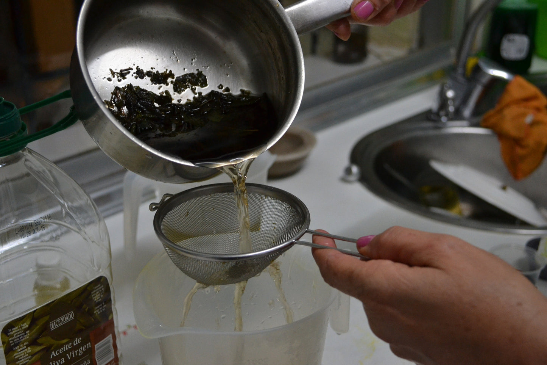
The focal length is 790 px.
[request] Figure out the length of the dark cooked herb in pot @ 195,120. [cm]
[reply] about 12.4 cm
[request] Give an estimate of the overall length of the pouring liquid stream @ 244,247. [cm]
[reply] about 13.3 cm
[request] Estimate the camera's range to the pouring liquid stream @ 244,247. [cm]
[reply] about 63.5 cm
